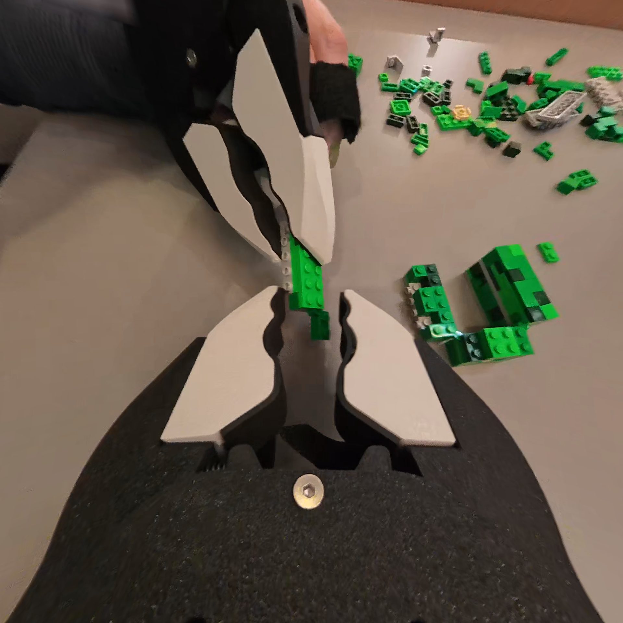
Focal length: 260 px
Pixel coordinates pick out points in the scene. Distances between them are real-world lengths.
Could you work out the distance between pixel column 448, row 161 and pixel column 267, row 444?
25.9 cm
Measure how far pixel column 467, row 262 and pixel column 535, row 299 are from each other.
5.5 cm
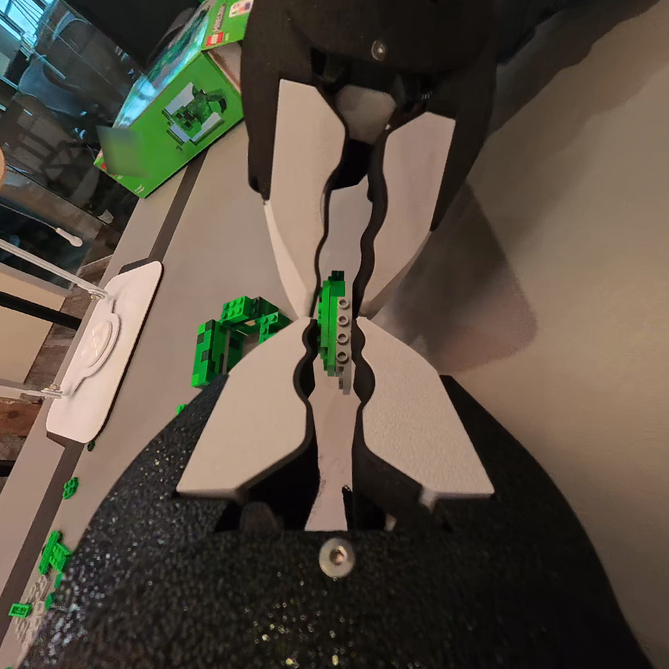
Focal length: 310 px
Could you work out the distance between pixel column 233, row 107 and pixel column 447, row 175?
40.4 cm
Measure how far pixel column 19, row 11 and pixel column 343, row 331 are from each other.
666.0 cm
